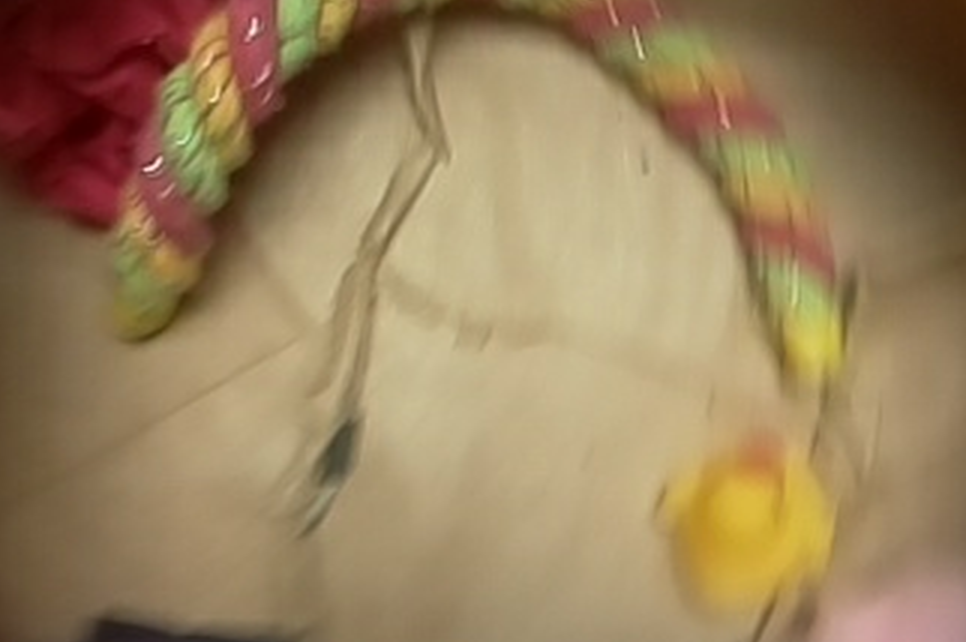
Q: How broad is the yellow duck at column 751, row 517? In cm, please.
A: It's about 3.5 cm across.
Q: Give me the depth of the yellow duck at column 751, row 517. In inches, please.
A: Somewhere near 7.9 in.
